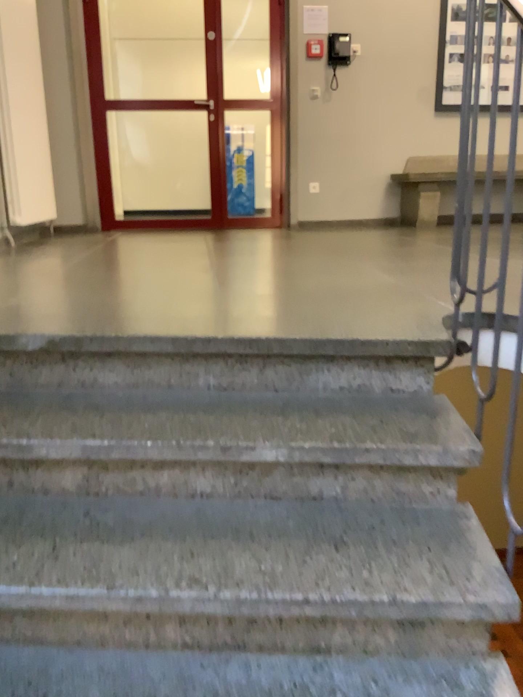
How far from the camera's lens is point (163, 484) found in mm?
1428

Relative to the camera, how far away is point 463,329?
1.43 meters

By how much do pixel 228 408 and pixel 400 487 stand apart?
466 millimetres

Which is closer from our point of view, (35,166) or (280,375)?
(280,375)

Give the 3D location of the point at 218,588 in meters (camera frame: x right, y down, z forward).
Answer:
(-0.08, 0.46, 1.10)

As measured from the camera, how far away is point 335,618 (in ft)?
3.69

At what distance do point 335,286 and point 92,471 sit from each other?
3.92 ft

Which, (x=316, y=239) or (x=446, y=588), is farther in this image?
(x=316, y=239)

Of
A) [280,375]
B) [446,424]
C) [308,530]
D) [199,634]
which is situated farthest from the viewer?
[280,375]

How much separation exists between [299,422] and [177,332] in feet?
1.38

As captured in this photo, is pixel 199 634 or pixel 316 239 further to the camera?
pixel 316 239

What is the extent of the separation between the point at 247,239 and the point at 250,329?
2.64 meters

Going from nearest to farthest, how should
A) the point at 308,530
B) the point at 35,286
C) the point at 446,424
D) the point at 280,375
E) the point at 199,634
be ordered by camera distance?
the point at 199,634
the point at 308,530
the point at 446,424
the point at 280,375
the point at 35,286

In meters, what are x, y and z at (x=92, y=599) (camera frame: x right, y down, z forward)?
(-0.31, 0.48, 1.10)

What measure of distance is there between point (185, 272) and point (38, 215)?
6.99 ft

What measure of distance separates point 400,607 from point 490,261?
777 mm

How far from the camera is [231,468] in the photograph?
4.62 ft

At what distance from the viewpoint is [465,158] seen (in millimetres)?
1337

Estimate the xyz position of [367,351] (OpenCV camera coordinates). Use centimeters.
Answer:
(28, 3, 155)

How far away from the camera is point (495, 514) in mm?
1259

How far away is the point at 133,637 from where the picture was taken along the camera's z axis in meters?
1.18

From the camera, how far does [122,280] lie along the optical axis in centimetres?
241

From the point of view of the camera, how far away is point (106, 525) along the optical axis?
51.4 inches
